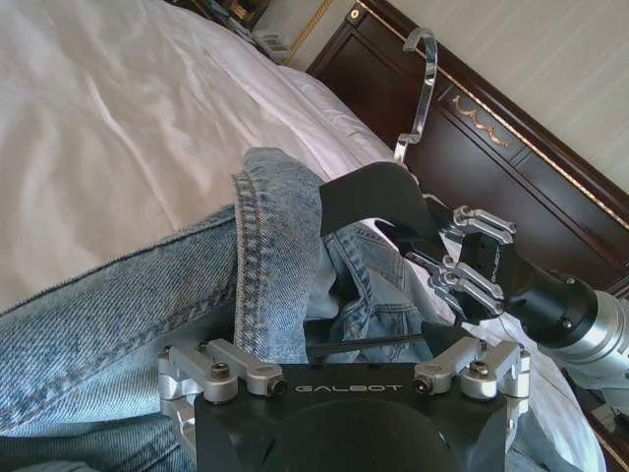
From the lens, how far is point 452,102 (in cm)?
186.7

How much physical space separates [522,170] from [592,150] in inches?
10.59

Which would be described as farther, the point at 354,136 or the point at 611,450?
the point at 354,136

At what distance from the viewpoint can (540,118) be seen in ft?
5.61

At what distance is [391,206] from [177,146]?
0.39 metres

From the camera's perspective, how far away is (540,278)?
33.0cm

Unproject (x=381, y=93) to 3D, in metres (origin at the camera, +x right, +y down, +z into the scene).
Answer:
(0.350, -0.780, 2.051)

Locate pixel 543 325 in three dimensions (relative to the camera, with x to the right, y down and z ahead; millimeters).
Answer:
(198, 74, 335)

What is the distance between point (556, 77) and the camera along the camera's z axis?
5.495 feet

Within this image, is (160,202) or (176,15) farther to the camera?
(176,15)

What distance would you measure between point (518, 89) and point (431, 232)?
1.80 meters

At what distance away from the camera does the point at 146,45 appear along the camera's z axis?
0.81m

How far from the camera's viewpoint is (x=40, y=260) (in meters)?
0.29

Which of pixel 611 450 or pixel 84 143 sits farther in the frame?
pixel 611 450

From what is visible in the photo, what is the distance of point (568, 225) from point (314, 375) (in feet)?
6.08

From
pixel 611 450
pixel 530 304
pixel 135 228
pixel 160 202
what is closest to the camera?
pixel 530 304

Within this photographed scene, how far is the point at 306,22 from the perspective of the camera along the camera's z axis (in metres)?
2.32

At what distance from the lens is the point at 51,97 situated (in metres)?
0.42

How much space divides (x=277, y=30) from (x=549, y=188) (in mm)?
1690

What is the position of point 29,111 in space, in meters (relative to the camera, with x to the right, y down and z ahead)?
(-0.283, -0.128, 0.380)

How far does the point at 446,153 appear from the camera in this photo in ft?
6.21

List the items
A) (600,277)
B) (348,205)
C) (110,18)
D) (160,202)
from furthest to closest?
(600,277), (110,18), (160,202), (348,205)

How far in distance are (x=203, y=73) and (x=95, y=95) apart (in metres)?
0.54
